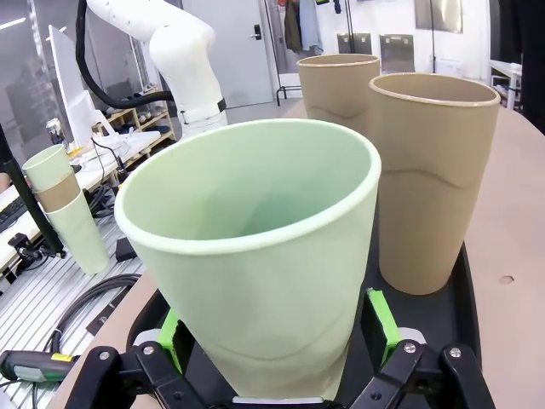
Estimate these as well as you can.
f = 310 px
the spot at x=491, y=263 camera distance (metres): 0.241
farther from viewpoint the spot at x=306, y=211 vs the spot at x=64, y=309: spot at x=64, y=309
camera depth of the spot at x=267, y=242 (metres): 0.063
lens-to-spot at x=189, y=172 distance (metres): 0.130
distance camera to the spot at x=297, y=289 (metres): 0.074
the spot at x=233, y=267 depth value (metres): 0.066
